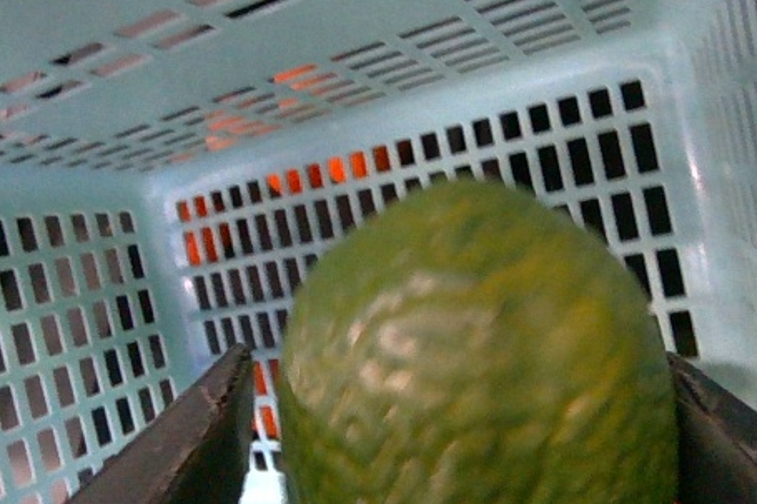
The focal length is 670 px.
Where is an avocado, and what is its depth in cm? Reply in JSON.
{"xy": [476, 385], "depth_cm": 7.1}
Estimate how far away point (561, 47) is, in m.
0.276
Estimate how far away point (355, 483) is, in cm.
7.6
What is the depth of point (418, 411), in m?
0.072
